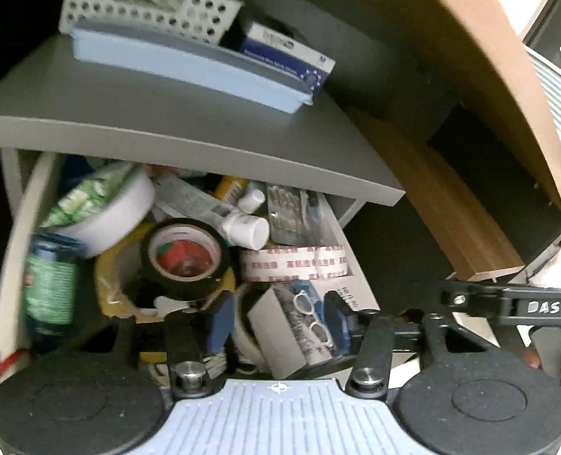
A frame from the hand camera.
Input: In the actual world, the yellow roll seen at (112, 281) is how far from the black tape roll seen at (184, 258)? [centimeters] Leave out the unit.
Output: 5.7
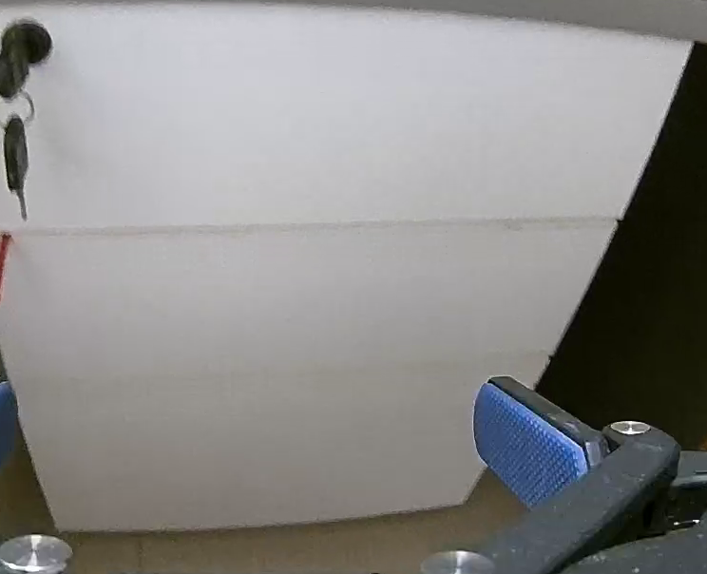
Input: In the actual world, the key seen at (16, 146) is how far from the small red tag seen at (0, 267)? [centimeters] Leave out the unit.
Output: 11.0
